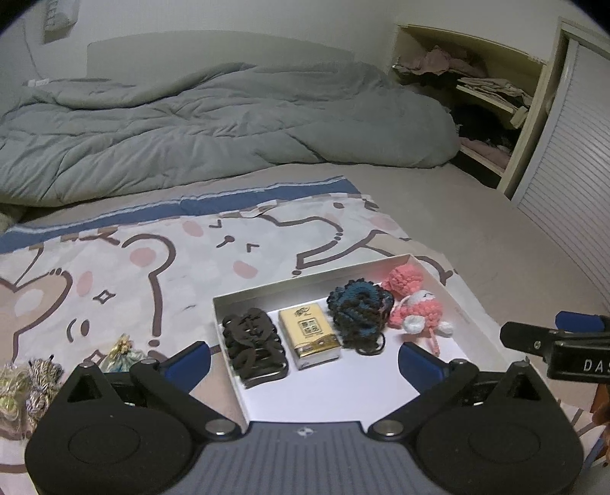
Question: distance camera the surface at (358,419)
(Unit: inches)
Answer: 11.2 in.

Question: Between the surface at (309,74) and the surface at (354,343), which is further from where the shot was taken?
Answer: The surface at (309,74).

Question: What's the camera's distance to the surface at (359,401), in inches?
Answer: 11.8 in.

Question: Quick check: how far is the surface at (354,343) from the surface at (77,348), in inches?
Answer: 14.3 in.

Question: How far is the surface at (358,419) located from the surface at (309,74), in inches?
Answer: 43.1 in.

